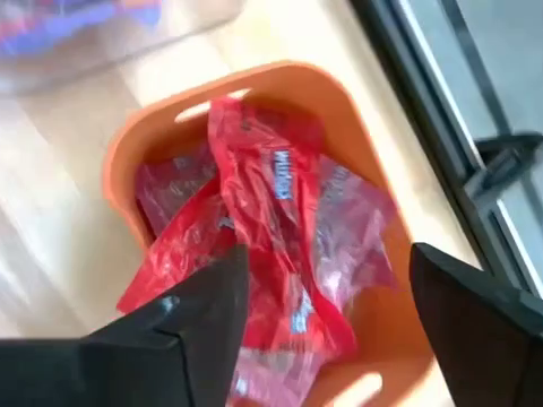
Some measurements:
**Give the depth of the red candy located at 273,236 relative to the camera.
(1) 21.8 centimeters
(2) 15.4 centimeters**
(2)

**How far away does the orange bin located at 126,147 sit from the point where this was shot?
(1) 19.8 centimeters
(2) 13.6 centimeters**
(2)

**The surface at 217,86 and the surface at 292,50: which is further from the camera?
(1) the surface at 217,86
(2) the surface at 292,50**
(2)

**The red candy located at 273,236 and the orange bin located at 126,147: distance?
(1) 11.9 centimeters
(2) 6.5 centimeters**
(2)

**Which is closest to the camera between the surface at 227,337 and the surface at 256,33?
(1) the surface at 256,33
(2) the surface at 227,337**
(2)

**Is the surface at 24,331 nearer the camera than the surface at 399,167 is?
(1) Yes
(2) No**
(1)

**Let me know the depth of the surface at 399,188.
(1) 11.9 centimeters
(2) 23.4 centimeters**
(2)

